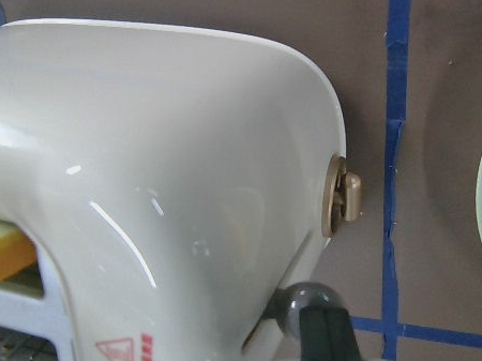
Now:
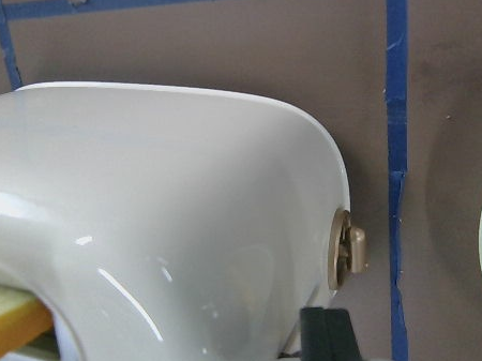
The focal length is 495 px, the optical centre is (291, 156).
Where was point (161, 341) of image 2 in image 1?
[150, 276]
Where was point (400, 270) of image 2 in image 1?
[394, 221]
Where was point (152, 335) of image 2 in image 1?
[140, 269]
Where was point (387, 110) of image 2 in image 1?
[387, 56]
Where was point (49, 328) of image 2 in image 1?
[33, 262]
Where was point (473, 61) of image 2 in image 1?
[480, 4]
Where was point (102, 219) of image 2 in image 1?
[87, 148]
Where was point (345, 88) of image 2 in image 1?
[344, 31]
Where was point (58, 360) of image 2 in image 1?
[42, 296]
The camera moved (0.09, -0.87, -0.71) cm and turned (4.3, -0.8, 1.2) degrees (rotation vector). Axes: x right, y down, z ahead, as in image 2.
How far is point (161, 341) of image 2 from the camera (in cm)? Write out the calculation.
Match in image 1: (150, 276)
Lens distortion: small
With the camera's turn undone = (150, 276) rotated by (-4.3, 0.8, -1.2) degrees = (157, 319)
Shift in y = 319 − 341 = -22 px
Pixels from centre = 319 − 156 = 163 px
Depth = (focal length × move down − pixels from centre × move ahead) ÷ shift = (495 × (-0.87) − 163 × (-0.71)) ÷ (-22) = (-430.65 − (-115.73)) ÷ (-22) = -314.92 ÷ (-22) = 14.3 cm
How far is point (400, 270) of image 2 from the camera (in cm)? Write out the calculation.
Match in image 1: (394, 221)
Lens distortion: small
With the camera's turn undone = (394, 221) rotated by (-4.3, 0.8, -1.2) degrees = (404, 257)
Shift in y = 257 − 270 = -13 px
Pixels from centre = 257 − 156 = 101 px
Depth = (focal length × move down − pixels from centre × move ahead) ÷ shift = (495 × (-0.87) − 101 × (-0.71)) ÷ (-13) = (-430.65 − (-71.71)) ÷ (-13) = -358.94 ÷ (-13) = 27.6 cm
